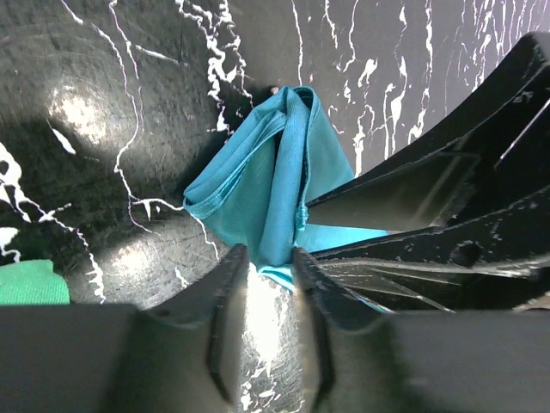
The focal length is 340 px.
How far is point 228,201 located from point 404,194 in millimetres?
82

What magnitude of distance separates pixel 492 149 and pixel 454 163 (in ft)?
0.047

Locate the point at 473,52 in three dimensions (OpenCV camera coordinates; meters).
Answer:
(0.187, -0.148, 0.313)

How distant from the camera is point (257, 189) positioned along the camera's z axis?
0.159 m

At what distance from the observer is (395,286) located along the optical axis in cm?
14.3

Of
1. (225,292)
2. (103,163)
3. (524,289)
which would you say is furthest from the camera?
(103,163)

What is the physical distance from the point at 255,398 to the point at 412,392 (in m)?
0.247

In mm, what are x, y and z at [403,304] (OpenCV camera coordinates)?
(59, 44, 155)

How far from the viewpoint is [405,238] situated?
126 mm

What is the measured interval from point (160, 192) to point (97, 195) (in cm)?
2.6

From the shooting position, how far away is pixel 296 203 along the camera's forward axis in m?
0.155

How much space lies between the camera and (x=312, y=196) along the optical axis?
17.5cm

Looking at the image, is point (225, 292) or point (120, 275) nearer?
point (225, 292)

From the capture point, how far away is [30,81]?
0.363 feet

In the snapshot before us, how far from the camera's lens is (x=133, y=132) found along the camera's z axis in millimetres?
137

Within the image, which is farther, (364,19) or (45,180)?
(364,19)

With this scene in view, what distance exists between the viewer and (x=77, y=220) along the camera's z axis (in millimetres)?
132

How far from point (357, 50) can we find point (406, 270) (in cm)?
14.7

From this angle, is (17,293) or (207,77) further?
(207,77)

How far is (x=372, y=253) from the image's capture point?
0.132m

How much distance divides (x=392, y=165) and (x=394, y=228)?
0.142ft

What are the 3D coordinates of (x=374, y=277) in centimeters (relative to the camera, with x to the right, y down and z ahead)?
(4.1, 2.8, 14.0)

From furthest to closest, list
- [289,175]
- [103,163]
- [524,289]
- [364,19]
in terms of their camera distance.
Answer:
[364,19] → [289,175] → [103,163] → [524,289]
